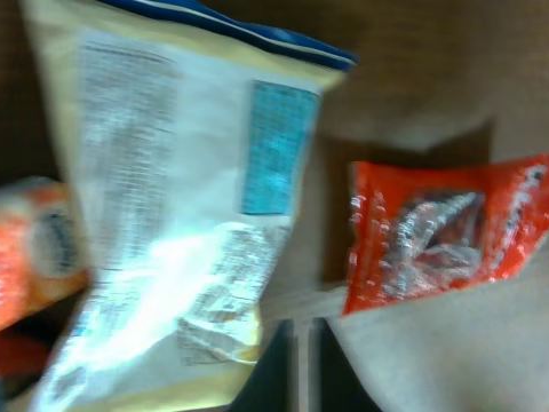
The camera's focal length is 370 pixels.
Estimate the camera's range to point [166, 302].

18.2 centimeters

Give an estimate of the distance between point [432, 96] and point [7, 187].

23.3 centimeters

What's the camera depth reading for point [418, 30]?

20.5 centimeters

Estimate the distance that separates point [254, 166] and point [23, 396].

16.6 centimeters

